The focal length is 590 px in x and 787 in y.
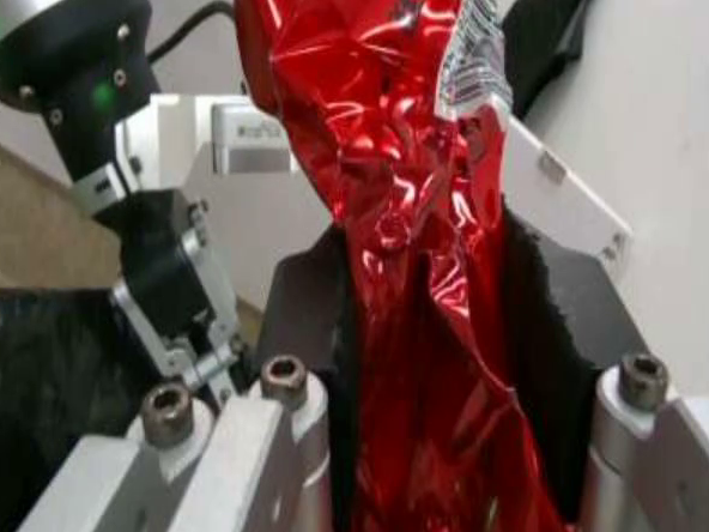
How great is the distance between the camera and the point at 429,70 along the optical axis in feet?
0.362

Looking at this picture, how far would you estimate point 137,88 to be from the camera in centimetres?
28.6

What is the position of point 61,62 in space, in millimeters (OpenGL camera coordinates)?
(-136, 71, -274)

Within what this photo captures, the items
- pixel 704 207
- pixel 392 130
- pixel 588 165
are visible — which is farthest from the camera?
pixel 588 165

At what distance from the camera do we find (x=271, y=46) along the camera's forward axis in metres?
0.106

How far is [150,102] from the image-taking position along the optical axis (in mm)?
283

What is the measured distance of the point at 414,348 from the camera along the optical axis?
11.1cm

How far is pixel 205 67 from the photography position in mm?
631

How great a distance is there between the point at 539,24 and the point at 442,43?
1.067 m

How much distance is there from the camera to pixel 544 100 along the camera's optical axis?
1060 mm

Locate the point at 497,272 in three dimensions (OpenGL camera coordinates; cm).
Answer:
(2.8, -0.1, -11.5)

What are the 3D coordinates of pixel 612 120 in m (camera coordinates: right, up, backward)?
(0.397, 0.169, -0.880)

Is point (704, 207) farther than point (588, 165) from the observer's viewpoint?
No

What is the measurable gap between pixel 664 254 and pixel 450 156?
0.705m

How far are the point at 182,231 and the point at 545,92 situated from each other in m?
0.929

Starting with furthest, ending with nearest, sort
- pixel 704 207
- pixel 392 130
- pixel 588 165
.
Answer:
pixel 588 165
pixel 704 207
pixel 392 130

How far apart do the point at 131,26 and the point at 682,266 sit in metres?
0.647

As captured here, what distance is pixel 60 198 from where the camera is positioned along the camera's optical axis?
2.372 feet

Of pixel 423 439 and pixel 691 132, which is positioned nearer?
pixel 423 439

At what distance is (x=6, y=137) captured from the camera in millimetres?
665

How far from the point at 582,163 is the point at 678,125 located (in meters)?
0.168

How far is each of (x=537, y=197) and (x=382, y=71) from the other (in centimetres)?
62.7

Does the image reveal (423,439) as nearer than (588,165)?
Yes
